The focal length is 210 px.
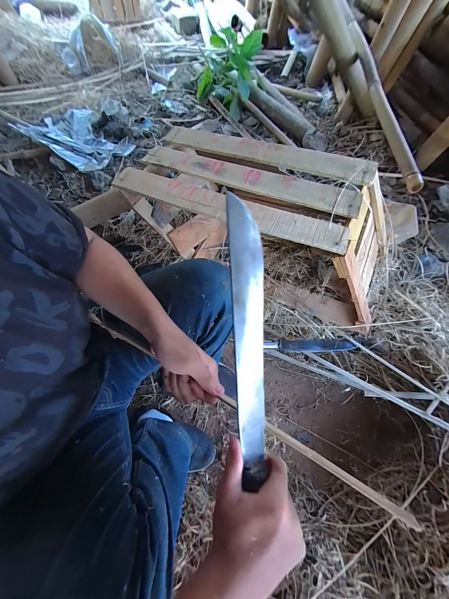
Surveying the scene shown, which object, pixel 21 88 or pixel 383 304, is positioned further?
pixel 21 88

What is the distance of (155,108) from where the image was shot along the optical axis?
4.245ft

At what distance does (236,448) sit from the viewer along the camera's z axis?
206 millimetres

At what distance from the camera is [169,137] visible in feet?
2.126

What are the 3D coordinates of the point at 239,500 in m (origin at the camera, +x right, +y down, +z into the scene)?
(0.014, 0.192, 0.197)

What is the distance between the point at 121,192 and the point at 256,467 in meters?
0.654

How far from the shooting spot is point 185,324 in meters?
0.316

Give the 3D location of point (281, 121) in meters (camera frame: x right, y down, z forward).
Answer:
(0.316, -0.989, 1.142)

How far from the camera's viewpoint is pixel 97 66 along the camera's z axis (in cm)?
134.3

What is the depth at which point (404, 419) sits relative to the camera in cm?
59.7

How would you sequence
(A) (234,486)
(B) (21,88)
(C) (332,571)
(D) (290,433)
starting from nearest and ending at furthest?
(A) (234,486) → (C) (332,571) → (D) (290,433) → (B) (21,88)

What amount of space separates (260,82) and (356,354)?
165.4 cm

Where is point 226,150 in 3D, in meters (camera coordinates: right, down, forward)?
(0.006, -0.433, 0.597)

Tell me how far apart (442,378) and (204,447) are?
678 mm

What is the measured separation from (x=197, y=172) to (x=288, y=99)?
3.802 feet

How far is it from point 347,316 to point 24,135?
1.719 metres

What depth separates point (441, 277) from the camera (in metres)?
0.737

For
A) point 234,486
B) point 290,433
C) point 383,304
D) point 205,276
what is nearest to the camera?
point 234,486

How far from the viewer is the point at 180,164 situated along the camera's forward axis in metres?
0.578

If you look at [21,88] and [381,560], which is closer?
[381,560]

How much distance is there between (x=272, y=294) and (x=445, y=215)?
2.859ft

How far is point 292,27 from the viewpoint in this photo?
49.17 inches

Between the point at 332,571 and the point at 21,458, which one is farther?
the point at 332,571
